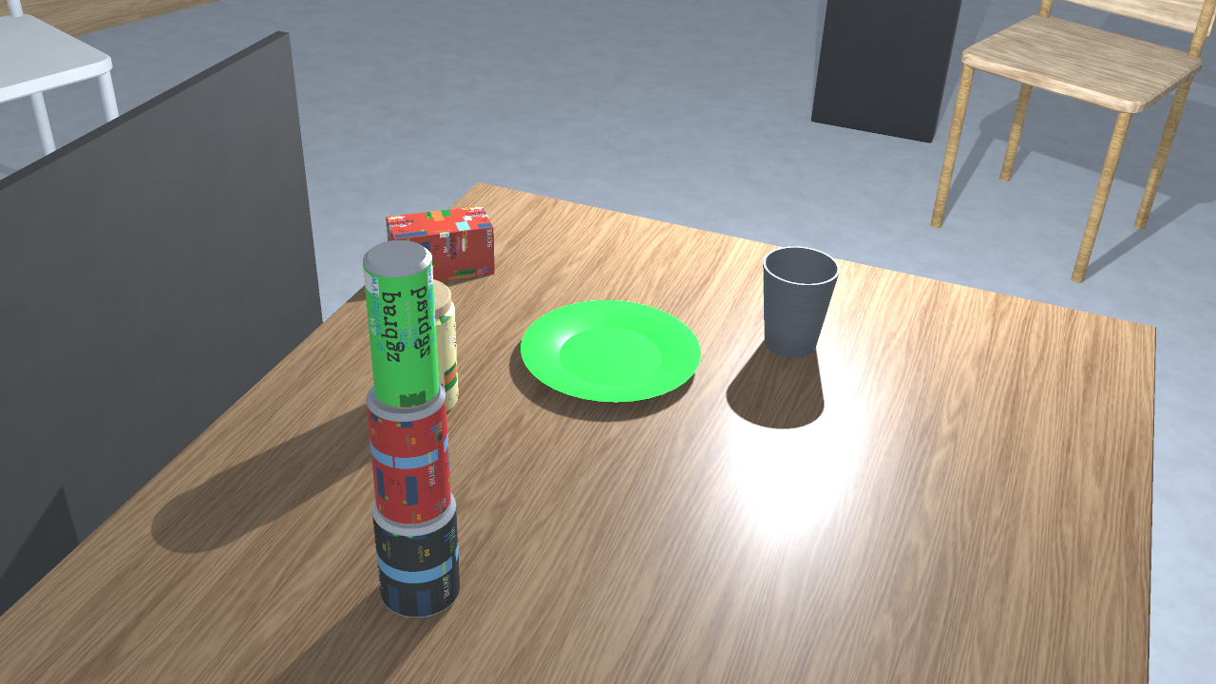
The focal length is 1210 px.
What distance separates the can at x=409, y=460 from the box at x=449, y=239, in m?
About 0.61 m, straight-line.

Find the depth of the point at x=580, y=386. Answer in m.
It's about 1.40 m away.

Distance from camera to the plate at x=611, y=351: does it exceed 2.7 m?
Nope.

